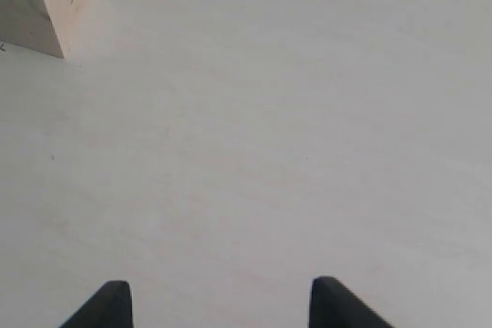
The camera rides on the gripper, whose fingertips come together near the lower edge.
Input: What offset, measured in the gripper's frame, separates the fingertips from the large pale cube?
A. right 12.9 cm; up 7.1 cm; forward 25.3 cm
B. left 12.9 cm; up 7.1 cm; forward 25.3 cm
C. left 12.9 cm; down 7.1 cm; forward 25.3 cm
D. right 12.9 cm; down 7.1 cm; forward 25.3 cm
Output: B
